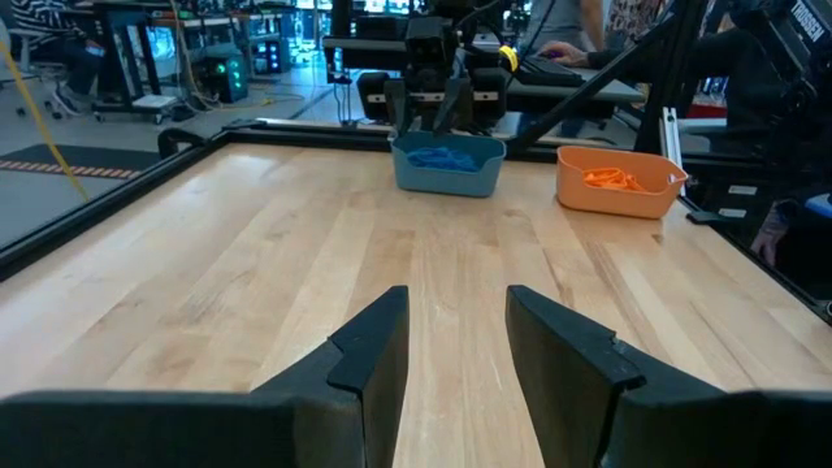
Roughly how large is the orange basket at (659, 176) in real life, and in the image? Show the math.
True span ≈ 14.4 cm
Edges: (557, 175), (679, 189)
Span in the image = √((679 - 557)² + (189 - 175)²) = 123 px
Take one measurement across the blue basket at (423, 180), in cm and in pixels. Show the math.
True span ≈ 14.0 cm
Edges: (394, 159), (499, 168)
Span in the image = √((499 - 394)² + (168 - 159)²) = 105 px
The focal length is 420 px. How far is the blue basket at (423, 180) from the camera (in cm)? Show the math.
Depth = focal length · true span / span in the image = 420 · 14.0 / 105 = 56.0 cm
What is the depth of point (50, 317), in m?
0.33
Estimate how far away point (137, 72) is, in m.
3.79
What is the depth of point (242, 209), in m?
0.51
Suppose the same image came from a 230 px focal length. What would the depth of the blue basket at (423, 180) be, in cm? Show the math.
Depth = focal length · true span / span in the image = 230 · 14.0 / 105 = 30.7 cm
